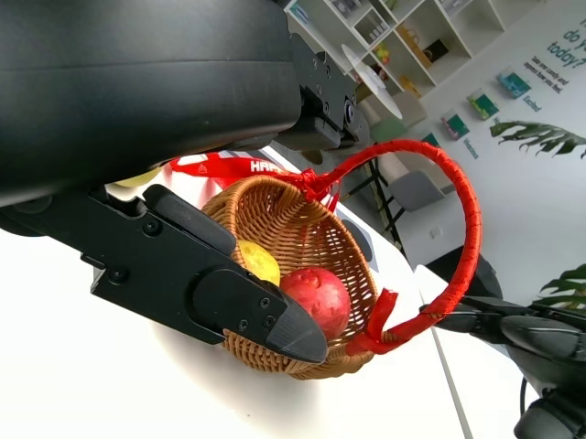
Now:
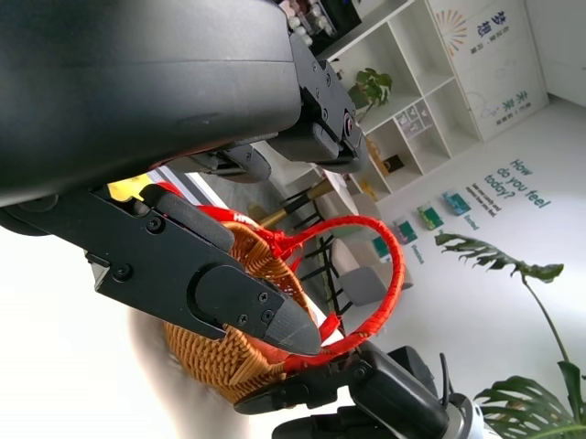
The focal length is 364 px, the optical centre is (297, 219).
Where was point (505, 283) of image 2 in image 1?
[574, 167]
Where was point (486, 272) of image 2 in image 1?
[552, 157]
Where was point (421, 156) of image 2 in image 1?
[468, 36]
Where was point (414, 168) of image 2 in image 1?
[460, 52]
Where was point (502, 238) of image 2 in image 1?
[568, 116]
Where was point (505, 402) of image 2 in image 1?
[574, 290]
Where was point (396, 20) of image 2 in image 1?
out of view
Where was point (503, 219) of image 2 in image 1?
[570, 94]
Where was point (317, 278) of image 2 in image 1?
[365, 189]
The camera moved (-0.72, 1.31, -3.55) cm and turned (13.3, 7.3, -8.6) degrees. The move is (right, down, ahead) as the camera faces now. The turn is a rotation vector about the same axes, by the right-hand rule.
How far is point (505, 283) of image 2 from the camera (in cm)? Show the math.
Match in image 1: (574, 167)
Lens distortion: small
Without the rotation = (574, 167) rotated by (-13.3, -7.3, 8.6) degrees = (507, 288)
Parallax in y = 288 - 283 = 5 px, too small to triangulate
Depth by eye: about 262.2 cm
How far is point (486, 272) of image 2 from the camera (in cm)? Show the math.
Match in image 1: (552, 157)
Lens distortion: small
Without the rotation = (552, 157) rotated by (-13.3, -7.3, 8.6) degrees = (488, 276)
Parallax in y = 276 - 272 = 4 px, too small to triangulate
Depth by eye: about 276.6 cm
